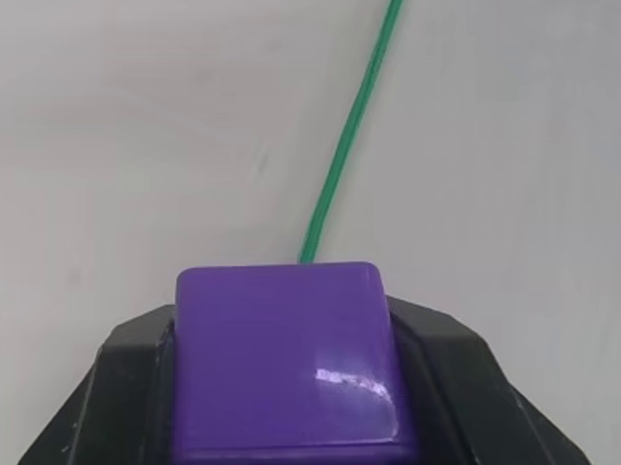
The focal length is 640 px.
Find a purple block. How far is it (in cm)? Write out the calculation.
Position in the image: (289, 409)
Opposite edges: (175, 407), (406, 399)
Apparent span = sqrt((406 - 175)^2 + (407 - 399)^2) = 231 px
True span ≈ 2.8 cm
Distance = focal length * true span / apparent span = 640 * 2.8 / 231 = 7.8 cm
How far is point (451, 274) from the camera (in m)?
0.113
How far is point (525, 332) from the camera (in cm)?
10.6
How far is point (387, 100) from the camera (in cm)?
13.4
